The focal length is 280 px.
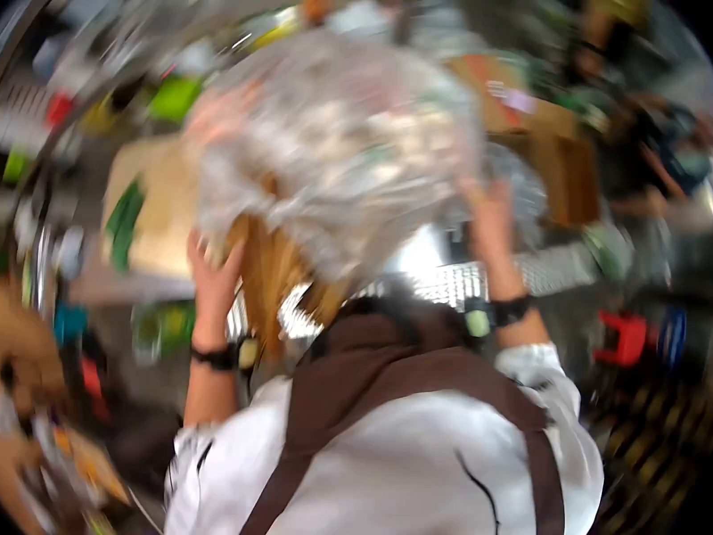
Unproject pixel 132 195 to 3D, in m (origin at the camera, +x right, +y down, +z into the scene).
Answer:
(-0.583, -0.184, 0.521)

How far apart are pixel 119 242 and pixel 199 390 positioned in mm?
542

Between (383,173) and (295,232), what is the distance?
0.14m

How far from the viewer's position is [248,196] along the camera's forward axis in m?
0.35

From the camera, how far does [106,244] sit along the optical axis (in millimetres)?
538

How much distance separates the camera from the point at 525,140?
995mm

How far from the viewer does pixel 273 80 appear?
317 millimetres

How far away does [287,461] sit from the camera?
165 mm

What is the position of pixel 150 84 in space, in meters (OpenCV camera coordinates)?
(-0.618, -0.553, 0.509)

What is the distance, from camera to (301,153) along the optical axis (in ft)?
1.09

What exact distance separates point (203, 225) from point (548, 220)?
1247 mm

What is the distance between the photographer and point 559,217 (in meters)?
1.25

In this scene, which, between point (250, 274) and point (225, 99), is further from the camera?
point (250, 274)

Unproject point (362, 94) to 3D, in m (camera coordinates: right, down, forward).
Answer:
(0.011, -0.233, 0.319)

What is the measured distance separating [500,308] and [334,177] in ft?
0.94

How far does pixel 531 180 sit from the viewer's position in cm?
88.0

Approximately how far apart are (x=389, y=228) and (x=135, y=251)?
0.64 metres

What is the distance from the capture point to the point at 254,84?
0.31 meters

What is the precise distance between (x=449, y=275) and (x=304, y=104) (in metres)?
1.13
